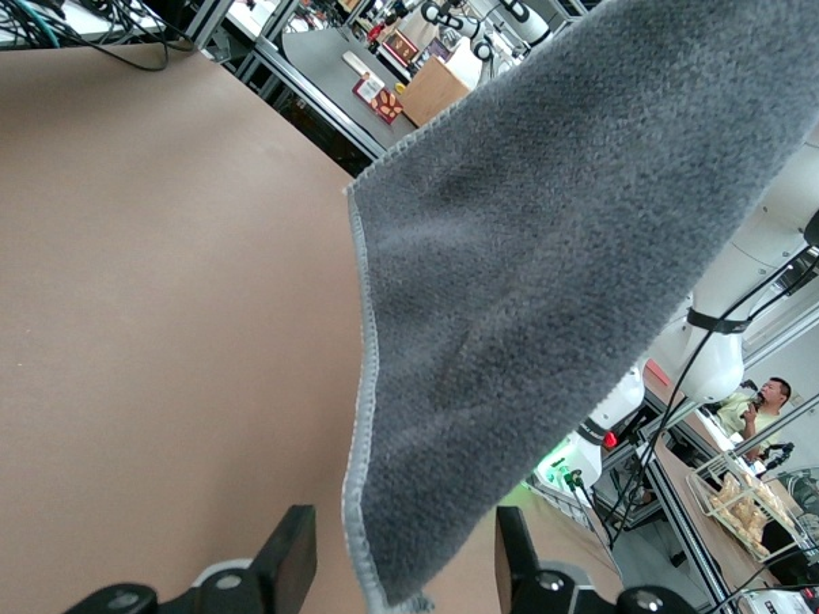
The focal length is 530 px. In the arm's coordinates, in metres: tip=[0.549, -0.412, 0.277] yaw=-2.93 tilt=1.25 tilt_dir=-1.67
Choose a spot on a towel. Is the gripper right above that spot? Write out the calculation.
Towel: at (535, 231)
Where the gripper would land: (405, 530)
Error right in the image ≈ -0.023 m (as if seen from straight overhead; perspective puts the point's pixel right of the landing spot)
Error up in the image ≈ 0.050 m
Image right, in the arm's axes = (cos(yaw), sin(yaw)) = (cos(-2.93), sin(-2.93)) = (-0.978, -0.210)
Image up, in the arm's axes = (-sin(yaw), cos(yaw)) = (0.210, -0.978)
Move = error right × image right + error up × image up = -0.023 × (-0.978, -0.210) + 0.050 × (0.210, -0.978) = (0.033, -0.044) m
New position = tip + move = (0.549, -0.412) + (0.033, -0.044) = (0.582, -0.456) m
Distance to move = √(0.033² + (-0.044)²) = 0.055 m
Lined up (within 0.02 m)? 0.055 ≥ 0.02, so no
